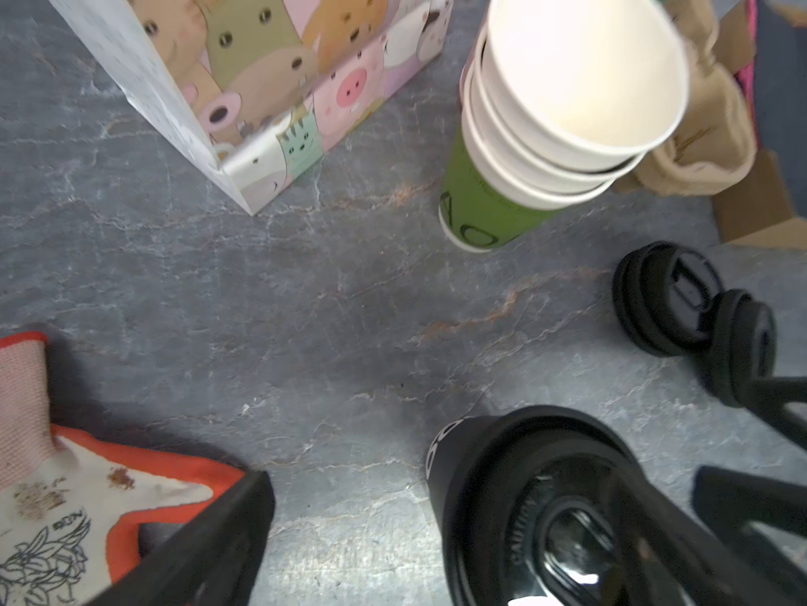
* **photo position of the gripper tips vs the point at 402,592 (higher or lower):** Higher
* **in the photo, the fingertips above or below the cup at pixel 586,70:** Below
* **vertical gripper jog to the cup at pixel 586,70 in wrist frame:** Up 4.1 inches
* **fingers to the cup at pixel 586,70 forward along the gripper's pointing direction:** 4.6 inches
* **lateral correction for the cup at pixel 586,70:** Right
